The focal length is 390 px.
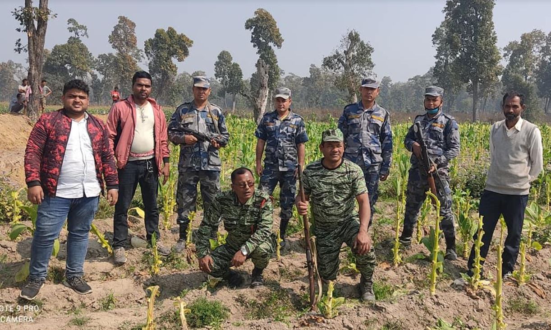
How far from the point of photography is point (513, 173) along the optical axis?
3.80m

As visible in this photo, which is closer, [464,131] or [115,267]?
[115,267]

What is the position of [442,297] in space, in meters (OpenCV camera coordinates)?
(1.51, 1.20, 3.50)

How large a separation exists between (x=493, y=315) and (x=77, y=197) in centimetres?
389

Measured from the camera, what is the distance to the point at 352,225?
3631 mm

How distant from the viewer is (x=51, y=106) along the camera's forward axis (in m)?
36.2

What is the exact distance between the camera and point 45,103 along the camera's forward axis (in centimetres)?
1631

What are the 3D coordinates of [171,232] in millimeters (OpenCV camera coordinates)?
(-1412, 915, 5211)

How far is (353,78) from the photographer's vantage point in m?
29.7

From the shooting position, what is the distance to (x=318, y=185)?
360 cm

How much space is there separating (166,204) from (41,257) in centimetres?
187

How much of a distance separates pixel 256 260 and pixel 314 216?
71cm

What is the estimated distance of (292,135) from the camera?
15.5ft

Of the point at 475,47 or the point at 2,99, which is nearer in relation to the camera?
the point at 475,47

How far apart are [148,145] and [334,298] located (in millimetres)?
2517

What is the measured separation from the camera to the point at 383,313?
10.7 feet

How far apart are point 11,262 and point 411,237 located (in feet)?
15.0

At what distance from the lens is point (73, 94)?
3385mm

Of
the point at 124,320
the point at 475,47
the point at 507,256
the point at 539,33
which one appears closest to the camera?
the point at 124,320

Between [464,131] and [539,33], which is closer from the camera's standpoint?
[464,131]

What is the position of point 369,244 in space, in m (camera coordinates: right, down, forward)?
(0.84, 0.70, 3.44)

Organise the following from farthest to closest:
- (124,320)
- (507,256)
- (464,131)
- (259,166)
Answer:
(464,131), (259,166), (507,256), (124,320)

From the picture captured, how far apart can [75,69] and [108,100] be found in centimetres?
2589
